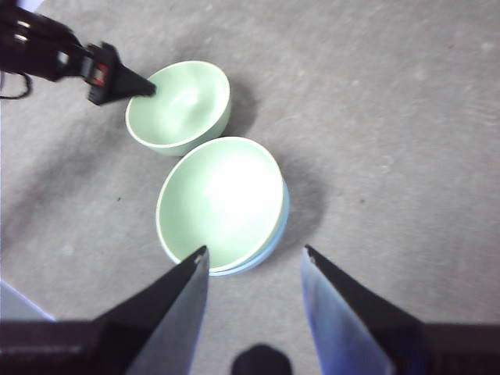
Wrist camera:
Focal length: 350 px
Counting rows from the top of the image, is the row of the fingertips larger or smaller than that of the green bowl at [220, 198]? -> larger
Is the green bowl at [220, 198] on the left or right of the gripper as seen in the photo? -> left
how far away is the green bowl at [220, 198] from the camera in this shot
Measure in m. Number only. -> 0.402
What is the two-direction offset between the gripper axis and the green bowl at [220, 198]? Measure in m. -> 0.040 left, then 0.086 down
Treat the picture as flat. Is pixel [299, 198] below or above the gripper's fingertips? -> above
